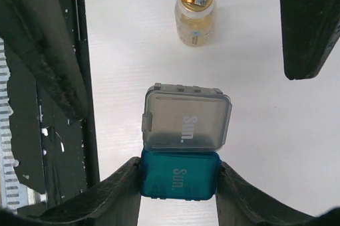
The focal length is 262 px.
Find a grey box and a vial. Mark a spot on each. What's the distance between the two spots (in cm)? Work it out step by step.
Grey box: pixel (186, 119), depth ≈ 12.0 cm
Vial: pixel (195, 11), depth ≈ 27.4 cm
Difference in the image plane ≈ 12.3 cm
Depth difference = 27.4 - 12.0 = 15.4 cm
Distance = √(difference in the image plane² + depth difference²) = √(12.3² + 15.4²) = 19.7 cm
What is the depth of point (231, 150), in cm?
36.6
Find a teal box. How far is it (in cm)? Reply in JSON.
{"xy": [180, 173], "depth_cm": 12.9}
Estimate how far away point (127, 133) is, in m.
0.370
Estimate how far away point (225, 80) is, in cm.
36.6
